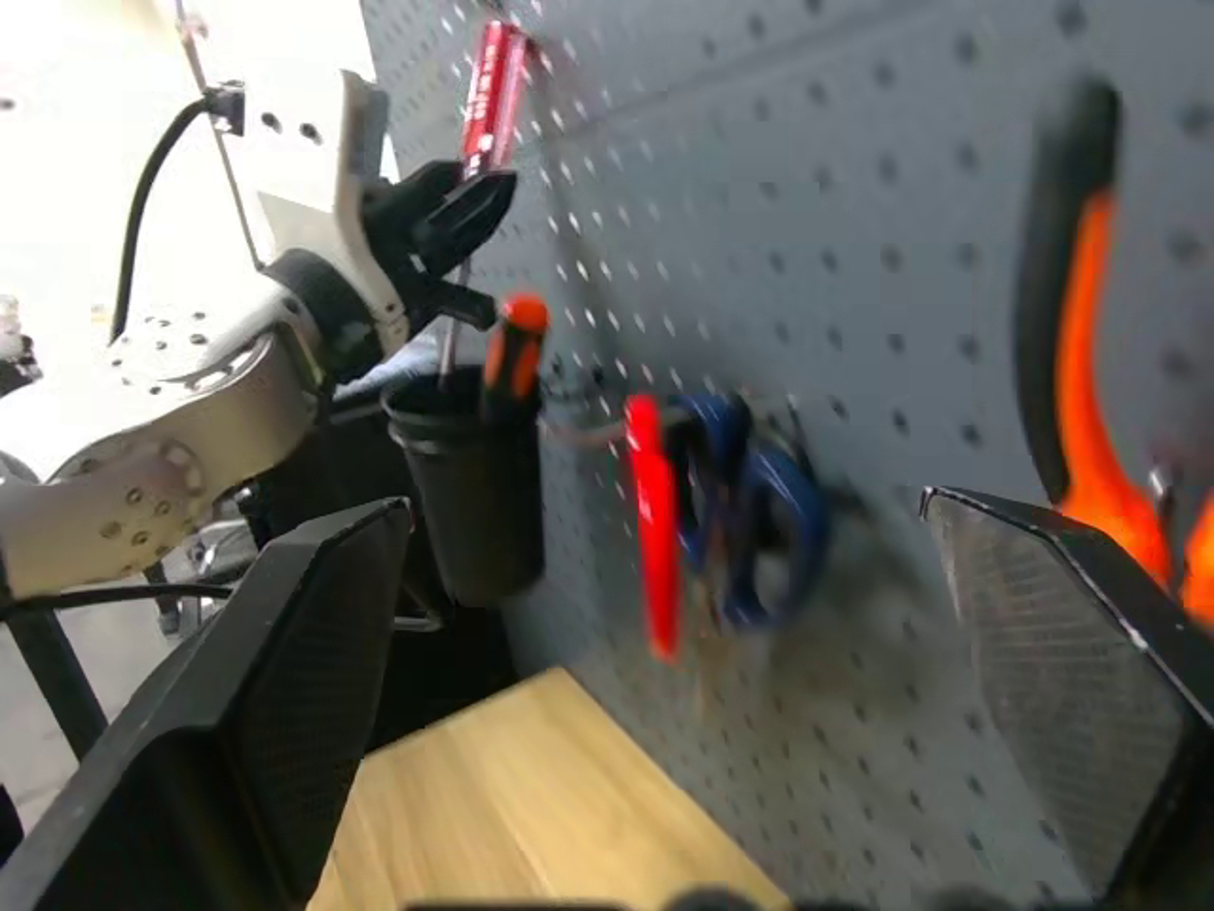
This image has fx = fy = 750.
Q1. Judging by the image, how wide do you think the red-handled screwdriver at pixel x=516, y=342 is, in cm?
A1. 2.5 cm or so.

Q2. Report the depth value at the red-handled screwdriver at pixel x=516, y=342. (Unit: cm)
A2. I'd say 34.4 cm.

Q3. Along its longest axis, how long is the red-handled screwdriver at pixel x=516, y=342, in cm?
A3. close to 6.1 cm

